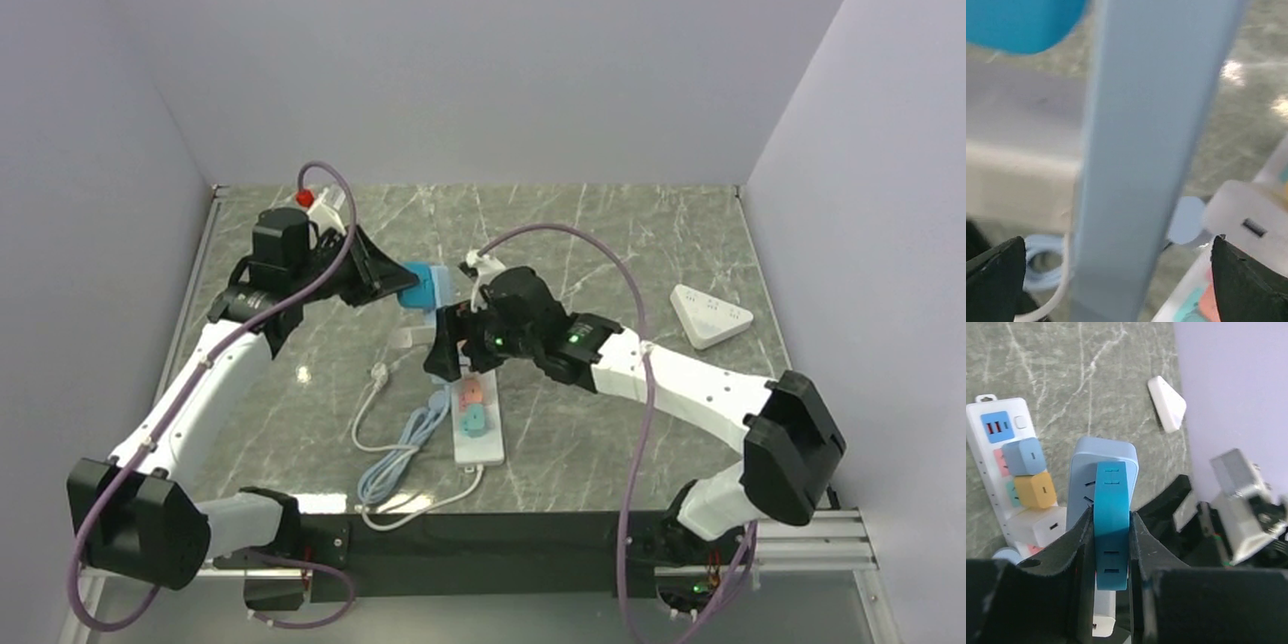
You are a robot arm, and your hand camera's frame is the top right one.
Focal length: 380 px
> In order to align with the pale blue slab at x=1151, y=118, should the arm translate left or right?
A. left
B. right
B
